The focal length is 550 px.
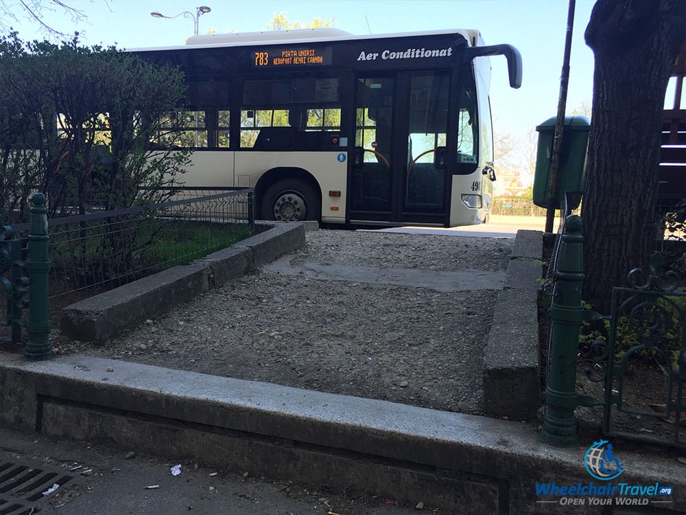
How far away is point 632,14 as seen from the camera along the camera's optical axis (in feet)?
11.1

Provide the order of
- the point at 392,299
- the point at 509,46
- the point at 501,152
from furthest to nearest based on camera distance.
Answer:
1. the point at 501,152
2. the point at 509,46
3. the point at 392,299

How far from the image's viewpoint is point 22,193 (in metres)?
5.35

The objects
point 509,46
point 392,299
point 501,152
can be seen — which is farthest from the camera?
point 501,152

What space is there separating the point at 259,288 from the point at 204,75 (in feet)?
21.1

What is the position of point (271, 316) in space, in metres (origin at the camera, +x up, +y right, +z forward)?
(-0.52, -0.62, 4.82)

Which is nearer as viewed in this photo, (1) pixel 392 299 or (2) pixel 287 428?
(2) pixel 287 428

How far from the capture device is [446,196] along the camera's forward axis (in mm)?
9461

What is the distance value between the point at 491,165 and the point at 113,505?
9189mm

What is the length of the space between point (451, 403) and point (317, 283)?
2.76 metres

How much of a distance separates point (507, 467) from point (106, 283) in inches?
156

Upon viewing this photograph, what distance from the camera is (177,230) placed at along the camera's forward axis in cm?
575

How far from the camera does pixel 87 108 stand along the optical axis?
495 centimetres

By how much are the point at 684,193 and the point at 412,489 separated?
575cm

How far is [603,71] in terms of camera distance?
145 inches

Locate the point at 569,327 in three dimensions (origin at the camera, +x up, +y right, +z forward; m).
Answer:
(-0.33, 1.07, 2.60)

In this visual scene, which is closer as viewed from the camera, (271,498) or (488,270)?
(271,498)

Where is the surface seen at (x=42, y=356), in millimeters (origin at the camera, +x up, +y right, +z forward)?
(-663, -2008, 3707)

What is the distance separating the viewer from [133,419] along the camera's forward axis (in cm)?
328

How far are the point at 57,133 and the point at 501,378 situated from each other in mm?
4481

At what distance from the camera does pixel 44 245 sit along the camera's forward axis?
3648 millimetres

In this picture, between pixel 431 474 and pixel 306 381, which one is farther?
pixel 306 381

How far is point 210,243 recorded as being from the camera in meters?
6.25
